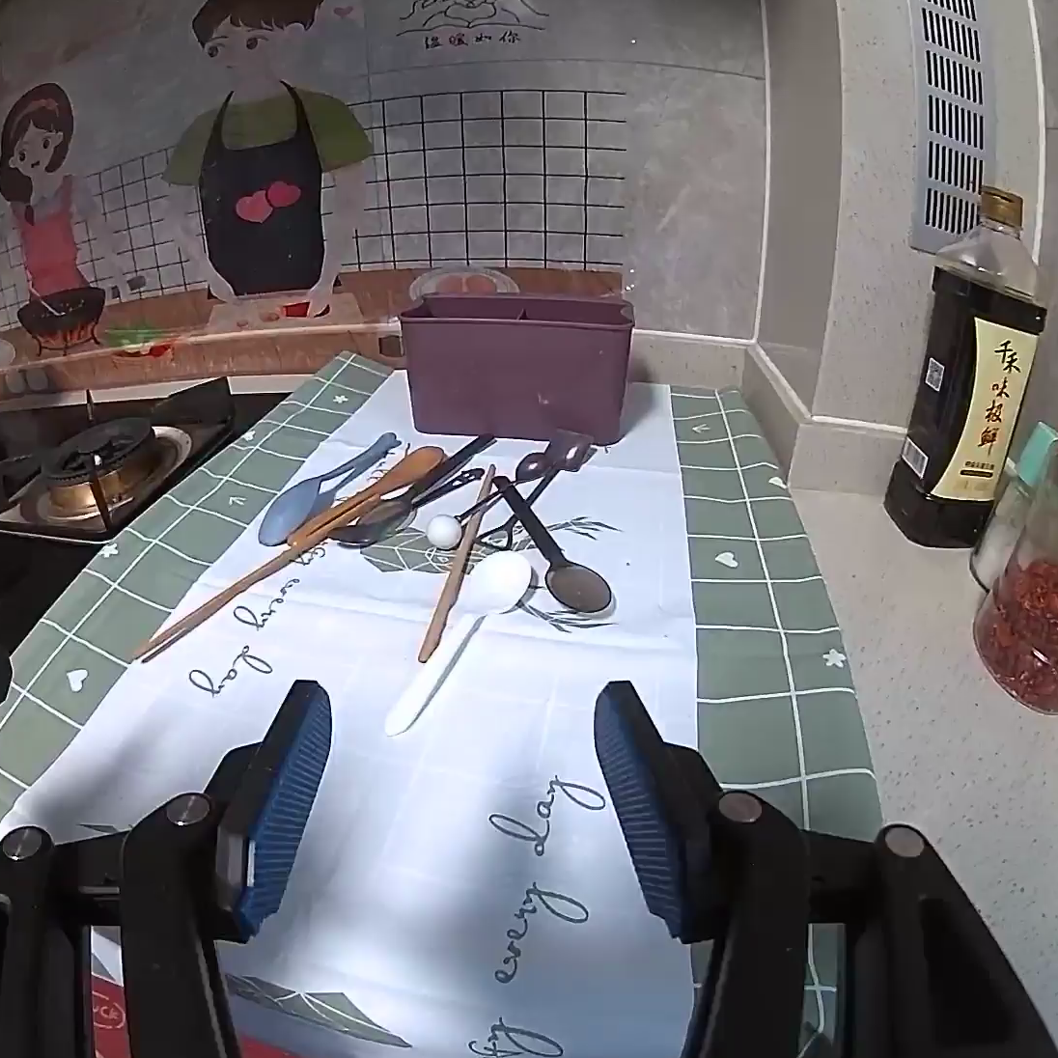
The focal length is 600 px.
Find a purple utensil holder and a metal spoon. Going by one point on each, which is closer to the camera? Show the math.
Purple utensil holder: pixel (515, 368), depth ≈ 45.7 cm
Metal spoon: pixel (573, 585), depth ≈ 33.0 cm
Comparison: 33.0 < 45.7
Closer: metal spoon
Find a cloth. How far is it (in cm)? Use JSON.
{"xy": [466, 943], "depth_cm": 17.7}
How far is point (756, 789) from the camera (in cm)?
21.4
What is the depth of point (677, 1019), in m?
0.14
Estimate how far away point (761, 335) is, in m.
0.53
